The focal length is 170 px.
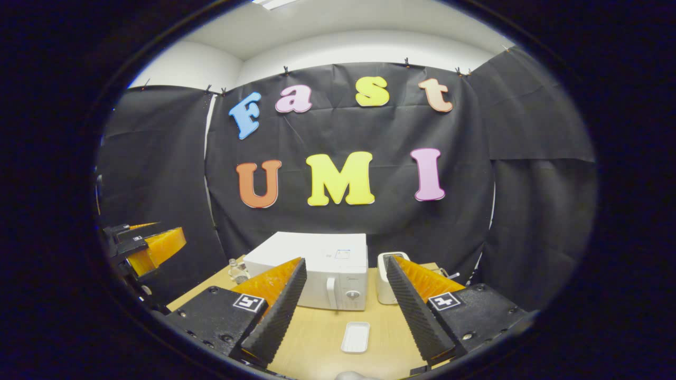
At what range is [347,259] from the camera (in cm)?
48.2

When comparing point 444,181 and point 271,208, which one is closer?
point 444,181

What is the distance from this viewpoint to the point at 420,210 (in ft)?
2.651

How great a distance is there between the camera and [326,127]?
2.846 ft

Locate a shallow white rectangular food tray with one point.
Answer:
[355,336]

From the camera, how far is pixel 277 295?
0.081 metres

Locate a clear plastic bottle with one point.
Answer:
(238, 270)

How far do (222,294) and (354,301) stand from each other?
50.8cm

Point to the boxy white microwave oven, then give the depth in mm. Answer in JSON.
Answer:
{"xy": [317, 268], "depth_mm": 440}

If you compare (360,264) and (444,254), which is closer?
(360,264)

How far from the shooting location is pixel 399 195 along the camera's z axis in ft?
2.716

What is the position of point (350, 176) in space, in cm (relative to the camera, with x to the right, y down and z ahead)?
(5.1, -11.2, 88.1)

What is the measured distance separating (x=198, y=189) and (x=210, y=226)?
30.1cm

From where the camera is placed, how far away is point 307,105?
0.851 m

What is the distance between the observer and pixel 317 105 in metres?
0.848

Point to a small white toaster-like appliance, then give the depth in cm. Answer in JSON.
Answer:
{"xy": [382, 280], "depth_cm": 49.7}

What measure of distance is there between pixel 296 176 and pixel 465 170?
3.092 ft

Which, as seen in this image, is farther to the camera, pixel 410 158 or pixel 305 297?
pixel 410 158

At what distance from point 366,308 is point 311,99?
3.964 ft

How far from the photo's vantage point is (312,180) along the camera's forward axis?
910 millimetres

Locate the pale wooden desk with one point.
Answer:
(322,338)

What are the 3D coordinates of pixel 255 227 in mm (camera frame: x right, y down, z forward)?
(-542, 235, 963)
